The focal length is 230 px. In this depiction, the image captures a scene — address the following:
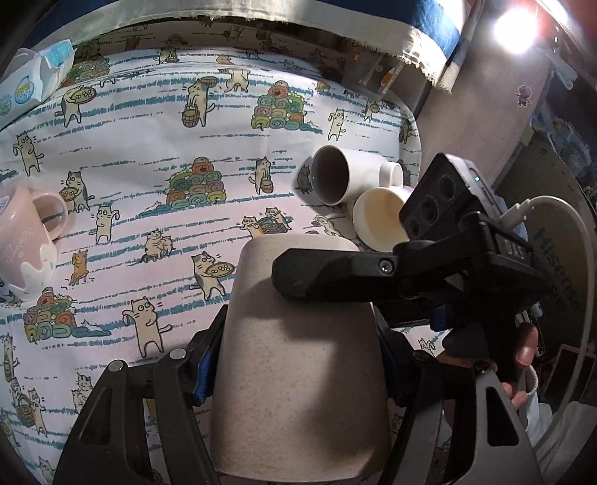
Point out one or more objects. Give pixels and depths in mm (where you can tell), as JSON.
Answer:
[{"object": "white mug", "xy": [340, 179], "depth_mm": 326}, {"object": "pink ceramic mug", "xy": [26, 238]}, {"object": "speckled beige handleless cup", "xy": [298, 373], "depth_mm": 67}, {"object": "cream-and-lilac cup", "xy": [377, 220], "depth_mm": 265}, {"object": "bright lamp", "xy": [517, 27]}, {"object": "cardboard box", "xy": [559, 276]}]

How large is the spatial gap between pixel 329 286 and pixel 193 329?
0.13 meters

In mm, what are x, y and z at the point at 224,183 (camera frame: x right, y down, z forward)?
(-90, -81, 266)

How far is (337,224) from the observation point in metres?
0.30

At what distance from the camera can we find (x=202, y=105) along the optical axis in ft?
0.60

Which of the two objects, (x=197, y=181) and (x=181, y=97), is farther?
(x=197, y=181)

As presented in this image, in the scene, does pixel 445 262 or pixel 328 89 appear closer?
pixel 445 262

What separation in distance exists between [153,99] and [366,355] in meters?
0.25

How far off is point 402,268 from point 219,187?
0.807 ft

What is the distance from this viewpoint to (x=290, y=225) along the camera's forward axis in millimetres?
266

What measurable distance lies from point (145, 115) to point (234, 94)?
0.09 meters

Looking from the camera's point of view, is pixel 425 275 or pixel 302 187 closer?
pixel 425 275

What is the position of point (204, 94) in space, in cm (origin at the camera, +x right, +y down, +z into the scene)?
(-9.1, -15.2, 17.5)

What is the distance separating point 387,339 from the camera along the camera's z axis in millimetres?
85

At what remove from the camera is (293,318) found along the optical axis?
8.0 centimetres

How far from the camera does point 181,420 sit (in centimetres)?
4.5

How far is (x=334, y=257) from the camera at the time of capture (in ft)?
0.27

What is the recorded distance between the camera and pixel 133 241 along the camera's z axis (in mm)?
189
